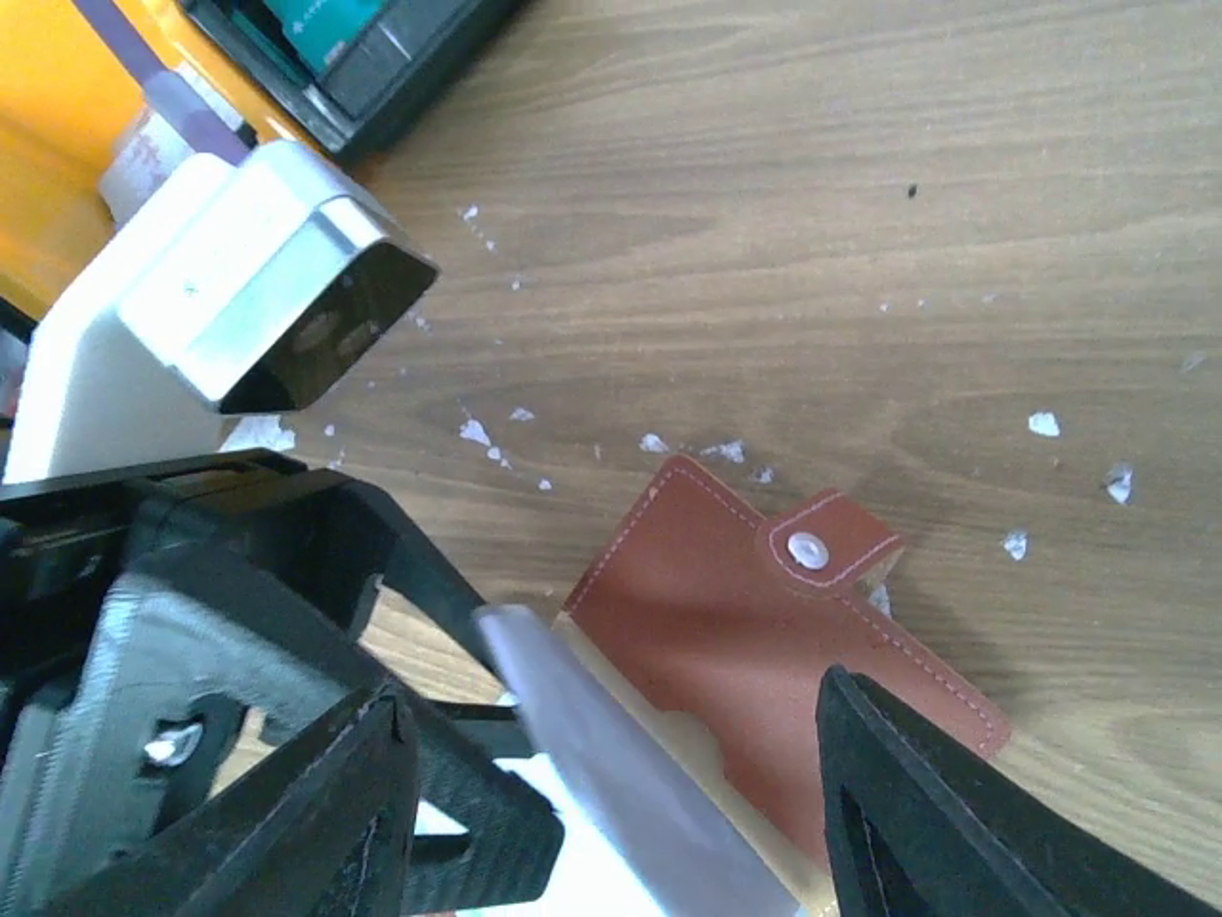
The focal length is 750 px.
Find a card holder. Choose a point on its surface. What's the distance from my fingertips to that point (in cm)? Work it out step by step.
Where the fingertips would meet: at (617, 718), depth ≈ 9.6 cm
Card holder: at (718, 606), depth ≈ 19.5 cm
Forward = object depth − fingertip depth = 19.5 − 9.6 = 9.9 cm
Right of the fingertips ≈ 2.7 cm
Down from the fingertips ≈ 0.5 cm
Straight-line distance = √(forward² + right² + down²) = √(9.9² + 2.7² + 0.5²) = 10.3 cm
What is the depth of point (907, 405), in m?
0.201
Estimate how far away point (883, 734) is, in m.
0.076
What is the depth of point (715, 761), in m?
0.191
